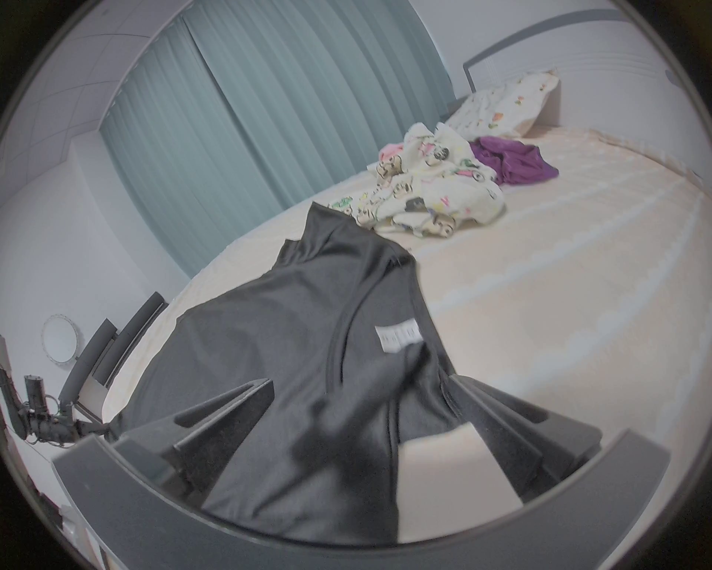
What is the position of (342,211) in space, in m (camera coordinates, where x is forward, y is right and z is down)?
(0.311, -0.021, -0.124)

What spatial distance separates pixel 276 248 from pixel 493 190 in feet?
1.582

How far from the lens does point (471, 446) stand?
0.216ft

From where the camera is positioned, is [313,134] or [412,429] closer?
[412,429]

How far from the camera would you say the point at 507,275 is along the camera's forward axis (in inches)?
5.05

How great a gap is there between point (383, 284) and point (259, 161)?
1678mm

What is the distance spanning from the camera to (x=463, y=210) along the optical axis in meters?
0.171

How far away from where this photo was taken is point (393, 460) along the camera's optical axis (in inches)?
2.93

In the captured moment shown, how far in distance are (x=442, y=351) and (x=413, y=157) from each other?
0.315 m

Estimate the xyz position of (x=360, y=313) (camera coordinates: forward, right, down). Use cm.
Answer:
(16.6, 0.4, 2.5)

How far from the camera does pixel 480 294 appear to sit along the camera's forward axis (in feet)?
0.423

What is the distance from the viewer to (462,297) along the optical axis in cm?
13.5

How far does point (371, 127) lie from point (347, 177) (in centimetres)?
41.5

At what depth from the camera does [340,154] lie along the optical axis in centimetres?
126.1

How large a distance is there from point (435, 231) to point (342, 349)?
0.516 feet

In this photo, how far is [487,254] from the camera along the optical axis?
154 millimetres

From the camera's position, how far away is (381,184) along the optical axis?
34.0 cm

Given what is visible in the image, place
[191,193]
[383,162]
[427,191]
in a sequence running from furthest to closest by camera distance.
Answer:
[191,193], [383,162], [427,191]

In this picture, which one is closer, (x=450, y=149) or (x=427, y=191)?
(x=427, y=191)

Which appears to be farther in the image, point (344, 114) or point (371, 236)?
point (344, 114)

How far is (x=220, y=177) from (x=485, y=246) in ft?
6.484

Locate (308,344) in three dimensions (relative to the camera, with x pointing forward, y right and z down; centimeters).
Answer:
(16.3, -4.2, 5.2)

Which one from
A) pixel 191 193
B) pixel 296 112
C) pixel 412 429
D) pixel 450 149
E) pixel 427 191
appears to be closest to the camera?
pixel 412 429
